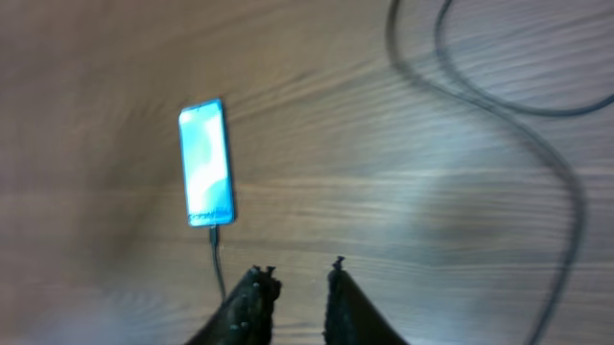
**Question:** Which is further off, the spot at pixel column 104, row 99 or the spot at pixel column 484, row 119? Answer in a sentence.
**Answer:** When the spot at pixel column 104, row 99 and the spot at pixel column 484, row 119 are compared by camera distance, the farther is the spot at pixel column 104, row 99.

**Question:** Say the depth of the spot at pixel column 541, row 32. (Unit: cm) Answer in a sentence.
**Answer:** The distance from the camera to the spot at pixel column 541, row 32 comes out to 26.4 cm.

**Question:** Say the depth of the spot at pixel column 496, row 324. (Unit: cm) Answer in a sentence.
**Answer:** The depth of the spot at pixel column 496, row 324 is 27.6 cm.

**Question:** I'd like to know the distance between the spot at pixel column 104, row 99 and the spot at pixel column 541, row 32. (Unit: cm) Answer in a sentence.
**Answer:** The straight-line distance between the spot at pixel column 104, row 99 and the spot at pixel column 541, row 32 is 59.2 cm.

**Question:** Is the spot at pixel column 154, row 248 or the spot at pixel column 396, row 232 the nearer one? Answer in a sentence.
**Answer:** Between the spot at pixel column 154, row 248 and the spot at pixel column 396, row 232, the lens is nearest to the spot at pixel column 396, row 232.

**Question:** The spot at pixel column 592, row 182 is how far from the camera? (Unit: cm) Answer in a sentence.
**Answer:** The distance from the camera to the spot at pixel column 592, row 182 is 24.9 cm.

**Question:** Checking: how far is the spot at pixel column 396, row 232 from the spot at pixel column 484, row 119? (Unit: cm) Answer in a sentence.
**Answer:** The spot at pixel column 396, row 232 and the spot at pixel column 484, row 119 sit about 13.4 cm from each other.

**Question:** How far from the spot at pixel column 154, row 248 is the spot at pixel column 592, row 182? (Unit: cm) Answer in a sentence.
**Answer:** The distance separating the spot at pixel column 592, row 182 and the spot at pixel column 154, row 248 is roughly 51.1 cm.

